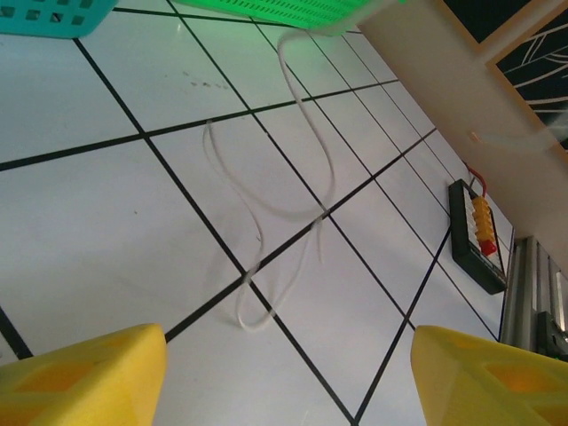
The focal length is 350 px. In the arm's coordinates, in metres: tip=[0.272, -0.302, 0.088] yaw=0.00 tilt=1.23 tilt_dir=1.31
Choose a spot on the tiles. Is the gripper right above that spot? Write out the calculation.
Tiles: at (266, 222)
Going straight down, the gripper lands at: (171, 395)
Error right in the image ~ 0.040 m
Error up in the image ~ 0.107 m
Image right, in the arm's axes = (cos(yaw), sin(yaw)) = (cos(0.00), sin(0.00)) = (1.000, 0.000)
Image up, in the arm's axes = (-sin(yaw), cos(yaw)) = (0.000, 1.000)
Move = error right * image right + error up * image up = 0.040 * (1.000, 0.000) + 0.107 * (0.000, 1.000) = (0.040, 0.107) m
New position = tip + move = (0.272, -0.302) + (0.040, 0.107) = (0.312, -0.195) m
Distance to move = sqrt(0.040**2 + 0.107**2) = 0.114 m
Lined up (within 0.02 m)? 0.114 >= 0.02, so no
